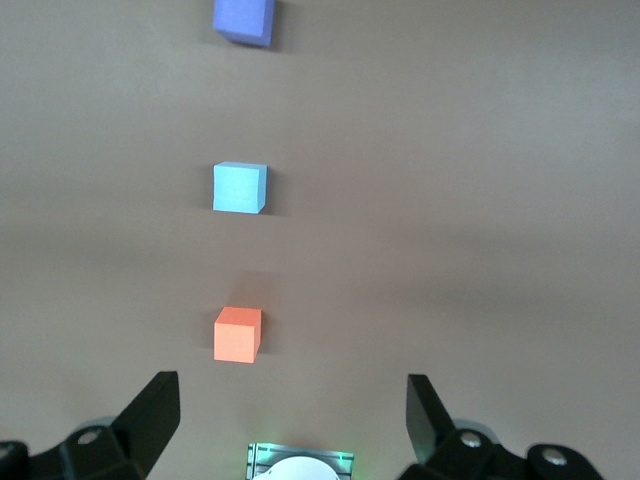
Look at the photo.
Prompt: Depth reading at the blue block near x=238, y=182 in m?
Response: 0.510 m

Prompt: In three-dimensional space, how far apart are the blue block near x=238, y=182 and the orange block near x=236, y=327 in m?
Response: 0.215 m

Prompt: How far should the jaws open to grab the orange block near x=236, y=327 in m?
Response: 0.068 m

